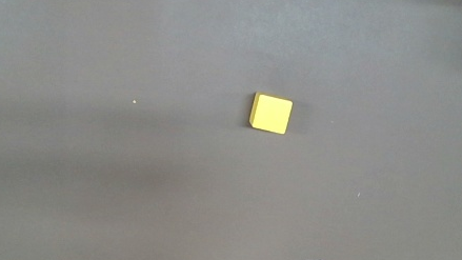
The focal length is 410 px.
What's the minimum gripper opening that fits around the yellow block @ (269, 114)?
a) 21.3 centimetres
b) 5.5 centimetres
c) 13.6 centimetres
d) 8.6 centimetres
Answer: b
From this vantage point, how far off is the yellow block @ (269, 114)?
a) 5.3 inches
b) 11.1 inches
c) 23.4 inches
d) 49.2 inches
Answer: c
